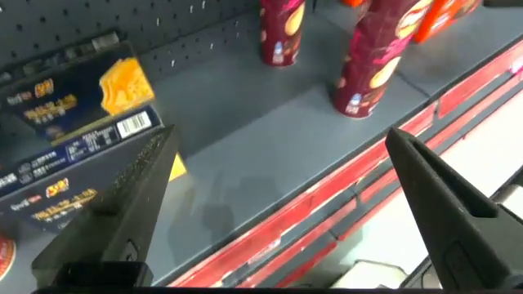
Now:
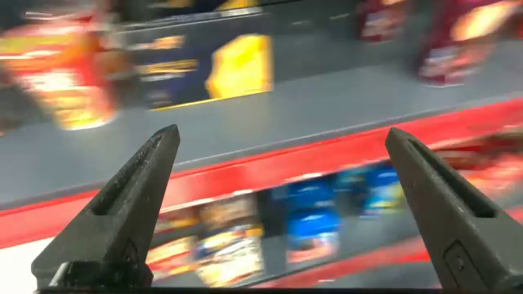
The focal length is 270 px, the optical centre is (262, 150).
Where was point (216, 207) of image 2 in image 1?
hidden
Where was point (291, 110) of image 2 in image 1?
[220, 191]
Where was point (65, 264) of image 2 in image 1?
on the gripper
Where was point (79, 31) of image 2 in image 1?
out of view
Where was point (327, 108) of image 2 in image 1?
[254, 178]
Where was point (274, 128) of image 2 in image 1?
[210, 223]
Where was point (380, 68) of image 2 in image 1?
[294, 104]
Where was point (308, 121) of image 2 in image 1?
[240, 203]
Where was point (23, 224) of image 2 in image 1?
out of view
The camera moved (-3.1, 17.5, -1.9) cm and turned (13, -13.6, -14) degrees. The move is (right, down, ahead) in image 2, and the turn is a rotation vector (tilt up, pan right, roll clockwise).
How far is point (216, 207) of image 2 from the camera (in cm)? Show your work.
In image 1: hidden, so can't triangulate
Depth by eye ≈ 59.6 cm
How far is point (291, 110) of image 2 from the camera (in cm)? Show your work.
In image 1: (220, 191)
Lens distortion: small
With the camera's turn undone = (220, 191) rotated by (-13, 13.6, 14) degrees = (267, 251)
Shift in y = 251 - 110 = 141 px
Pixels from centre = 251 - 150 = 101 px
Depth = (focal length * move down - pixels from centre * move ahead) / shift = (270 * 17.5 - 101 * (-1.9)) / 141 = (4725 - (-191.9)) / 141 = 4916.9 / 141 = 34.9 cm
